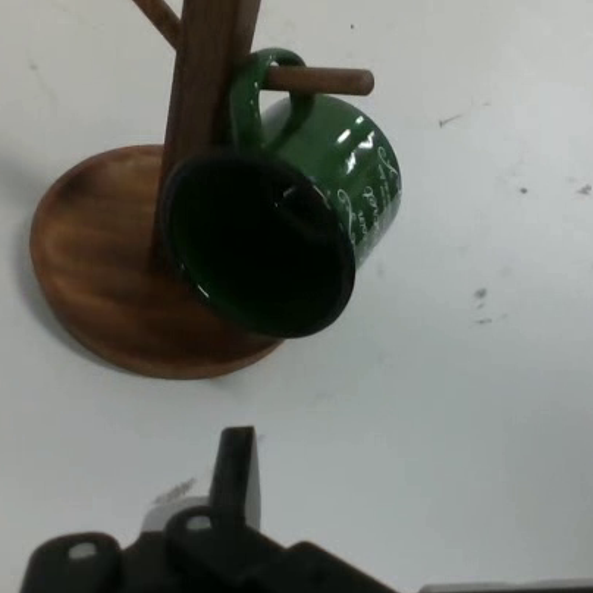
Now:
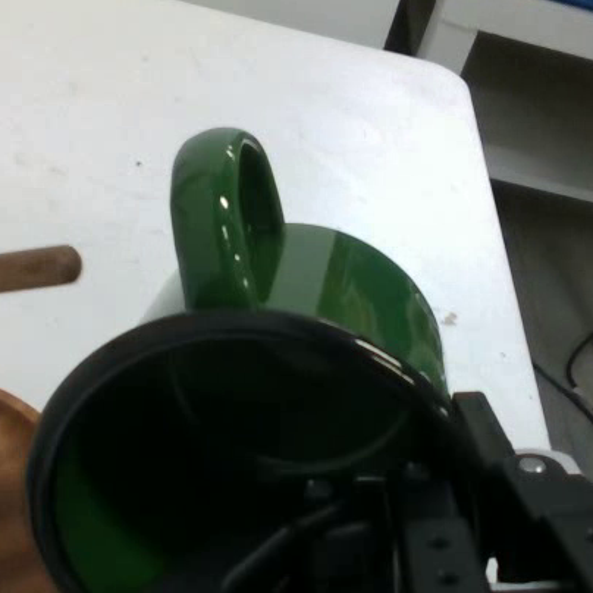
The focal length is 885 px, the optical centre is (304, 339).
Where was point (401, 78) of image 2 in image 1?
out of view
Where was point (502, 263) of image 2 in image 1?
out of view
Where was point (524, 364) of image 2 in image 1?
out of view
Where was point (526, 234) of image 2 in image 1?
out of view
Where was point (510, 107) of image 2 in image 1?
out of view
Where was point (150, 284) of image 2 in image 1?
hidden
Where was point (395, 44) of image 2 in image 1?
out of view
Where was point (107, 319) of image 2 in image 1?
hidden
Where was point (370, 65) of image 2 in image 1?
out of view
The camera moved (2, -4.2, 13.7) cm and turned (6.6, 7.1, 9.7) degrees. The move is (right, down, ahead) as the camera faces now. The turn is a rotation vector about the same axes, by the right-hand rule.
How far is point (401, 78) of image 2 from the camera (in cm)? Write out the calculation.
In image 1: out of view, so can't triangulate
Estimated depth ≈ 66.0 cm
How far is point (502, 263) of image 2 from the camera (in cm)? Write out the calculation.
In image 1: out of view, so can't triangulate
Estimated depth ≈ 53.6 cm
